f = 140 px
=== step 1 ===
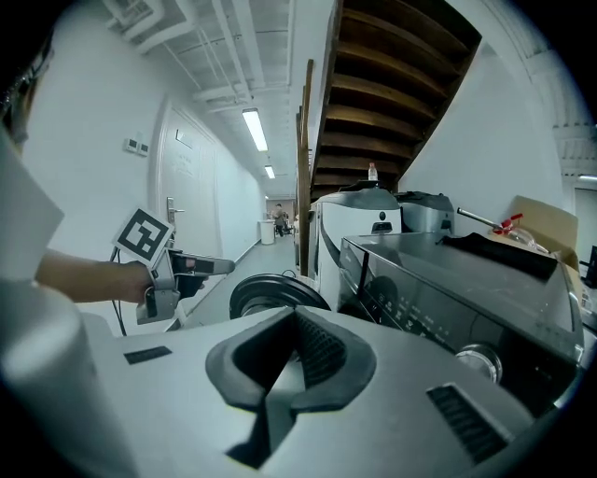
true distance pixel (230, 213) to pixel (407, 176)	9 ft
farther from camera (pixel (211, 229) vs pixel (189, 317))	pixel (211, 229)
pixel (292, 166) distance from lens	13 ft
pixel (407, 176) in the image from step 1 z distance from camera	5 ft
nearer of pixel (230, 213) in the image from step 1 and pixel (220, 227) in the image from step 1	pixel (220, 227) in the image from step 1
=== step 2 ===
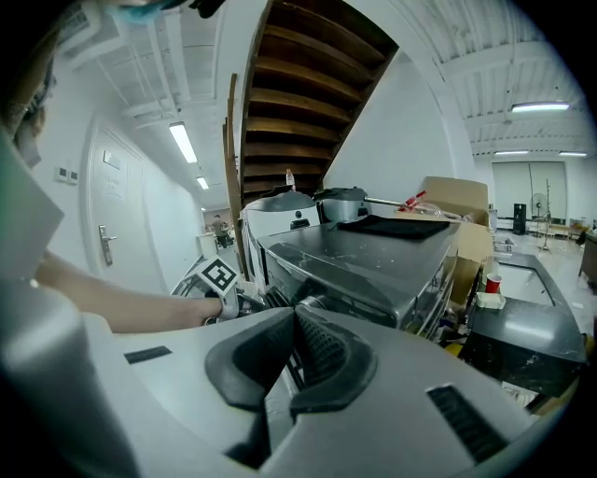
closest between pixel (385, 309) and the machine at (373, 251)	pixel (385, 309)
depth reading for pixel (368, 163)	5 ft
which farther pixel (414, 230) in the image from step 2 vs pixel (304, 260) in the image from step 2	pixel (414, 230) in the image from step 2
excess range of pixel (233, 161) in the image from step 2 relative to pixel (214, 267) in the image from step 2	5 ft
